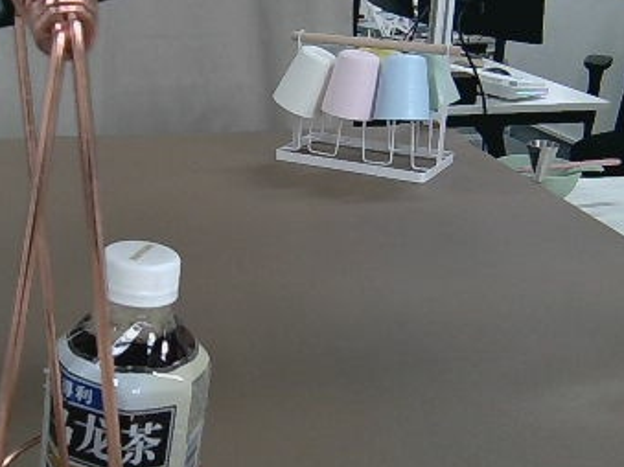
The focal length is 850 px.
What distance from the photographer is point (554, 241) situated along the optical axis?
97.8 cm

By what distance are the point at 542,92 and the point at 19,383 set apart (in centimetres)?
194.6

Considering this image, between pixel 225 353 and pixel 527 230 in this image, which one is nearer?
pixel 225 353

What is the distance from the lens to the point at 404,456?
577 millimetres

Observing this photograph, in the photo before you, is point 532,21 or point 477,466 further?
point 532,21

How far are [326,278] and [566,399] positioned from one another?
27.4cm

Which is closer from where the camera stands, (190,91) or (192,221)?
(192,221)

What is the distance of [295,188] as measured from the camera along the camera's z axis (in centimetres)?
112.5

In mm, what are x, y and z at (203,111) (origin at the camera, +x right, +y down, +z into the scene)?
(-256, -288, 1993)

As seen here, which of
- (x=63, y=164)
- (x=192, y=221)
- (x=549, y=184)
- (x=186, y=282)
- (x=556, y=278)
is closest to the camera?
(x=186, y=282)

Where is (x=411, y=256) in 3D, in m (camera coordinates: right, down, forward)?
(0.104, 0.025, 0.918)

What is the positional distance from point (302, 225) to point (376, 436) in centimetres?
42.9

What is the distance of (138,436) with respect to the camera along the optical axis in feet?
1.017

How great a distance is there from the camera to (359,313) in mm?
781

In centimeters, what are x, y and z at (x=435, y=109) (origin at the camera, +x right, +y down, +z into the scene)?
(16.9, -17.2, 120.8)

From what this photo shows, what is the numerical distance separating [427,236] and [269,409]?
1.354 ft

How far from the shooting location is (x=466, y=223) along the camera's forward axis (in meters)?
1.027

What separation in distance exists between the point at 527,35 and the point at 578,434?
1.701 m

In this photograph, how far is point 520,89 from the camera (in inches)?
91.20

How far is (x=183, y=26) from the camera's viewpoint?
1.916m

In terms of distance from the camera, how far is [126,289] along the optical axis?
0.308 m

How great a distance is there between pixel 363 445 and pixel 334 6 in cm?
154.3

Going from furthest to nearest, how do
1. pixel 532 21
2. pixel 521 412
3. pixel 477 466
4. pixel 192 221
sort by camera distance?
pixel 532 21, pixel 192 221, pixel 521 412, pixel 477 466
